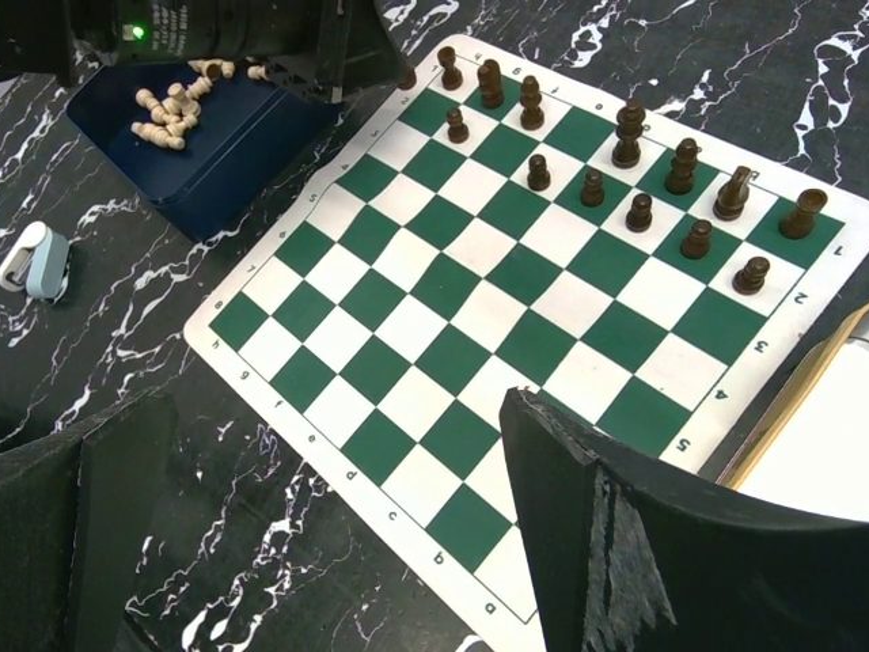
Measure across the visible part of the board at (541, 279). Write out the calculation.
Physical size: about 33.3 cm
Edge pixels: (349, 504), (675, 124)
Apparent size = sqrt((675 - 349)^2 + (504 - 124)^2) = 501 px
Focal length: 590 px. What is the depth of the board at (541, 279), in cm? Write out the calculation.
Distance = focal length * physical size / apparent size = 590 * 33.3 / 501 = 39.2 cm
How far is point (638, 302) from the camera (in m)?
0.36
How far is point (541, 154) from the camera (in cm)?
39.1
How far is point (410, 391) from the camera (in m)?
0.38
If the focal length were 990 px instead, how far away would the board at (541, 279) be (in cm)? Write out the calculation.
Distance = focal length * physical size / apparent size = 990 * 33.3 / 501 = 65.8 cm
